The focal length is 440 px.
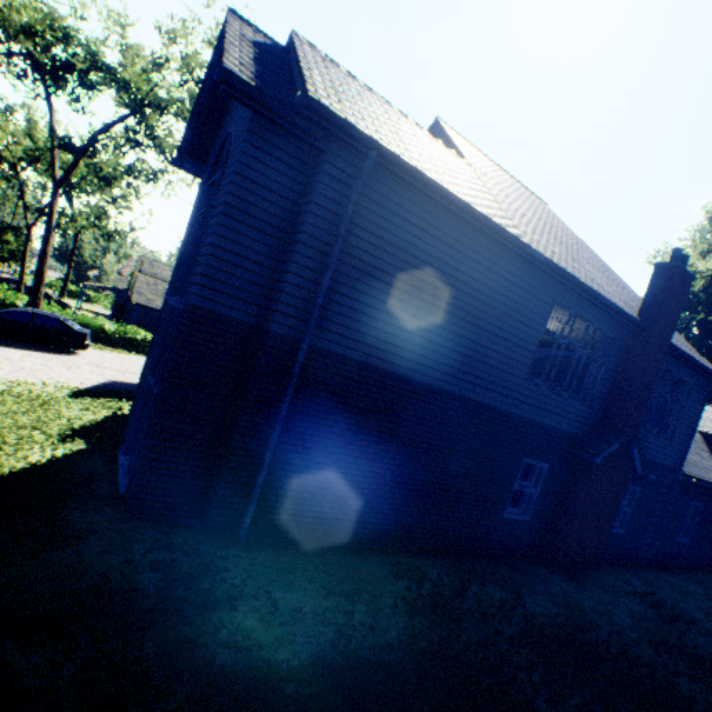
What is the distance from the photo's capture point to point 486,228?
8.64 metres

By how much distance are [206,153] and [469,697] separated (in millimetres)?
11727

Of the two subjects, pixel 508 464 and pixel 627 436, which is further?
pixel 627 436

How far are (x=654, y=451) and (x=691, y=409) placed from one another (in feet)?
7.44

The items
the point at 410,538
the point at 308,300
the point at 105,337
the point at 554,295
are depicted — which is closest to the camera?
the point at 308,300

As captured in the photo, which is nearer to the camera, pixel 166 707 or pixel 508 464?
pixel 166 707

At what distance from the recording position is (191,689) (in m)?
4.39

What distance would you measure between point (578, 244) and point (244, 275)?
1187 centimetres

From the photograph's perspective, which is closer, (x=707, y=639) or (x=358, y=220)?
(x=358, y=220)

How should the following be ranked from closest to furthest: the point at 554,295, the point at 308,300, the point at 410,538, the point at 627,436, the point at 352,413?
the point at 308,300 < the point at 352,413 < the point at 410,538 < the point at 554,295 < the point at 627,436

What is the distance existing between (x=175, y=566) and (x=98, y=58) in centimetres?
3001

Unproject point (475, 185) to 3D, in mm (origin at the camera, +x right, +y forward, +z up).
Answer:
(2741, 10245, 3840)

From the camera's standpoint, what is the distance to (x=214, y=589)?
18.8ft

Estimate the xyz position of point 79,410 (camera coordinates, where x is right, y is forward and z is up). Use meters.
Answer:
(-7.93, 13.03, -1.62)

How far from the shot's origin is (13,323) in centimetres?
1953

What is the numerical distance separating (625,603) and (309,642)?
8824 millimetres

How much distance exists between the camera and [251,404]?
7.29m

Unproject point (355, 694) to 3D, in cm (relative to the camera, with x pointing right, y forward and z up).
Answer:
(0, 484, -394)

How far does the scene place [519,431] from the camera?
1045 centimetres

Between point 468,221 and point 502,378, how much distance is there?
11.7 feet

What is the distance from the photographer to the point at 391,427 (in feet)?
28.4

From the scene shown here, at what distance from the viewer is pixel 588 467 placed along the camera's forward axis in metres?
11.2

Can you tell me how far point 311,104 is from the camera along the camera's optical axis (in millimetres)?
6668
